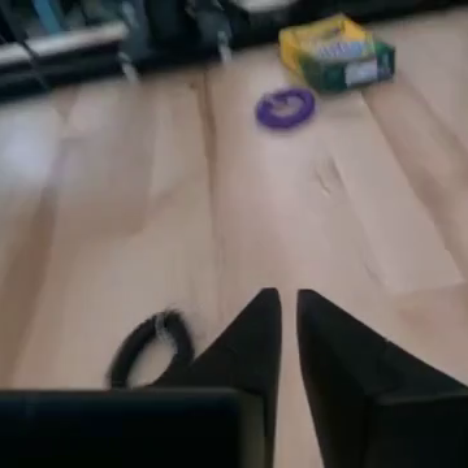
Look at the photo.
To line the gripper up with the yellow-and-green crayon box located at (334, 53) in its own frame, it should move 6.4 cm right and 8.2 cm up.
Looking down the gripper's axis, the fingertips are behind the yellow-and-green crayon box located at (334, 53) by 31.1 cm.
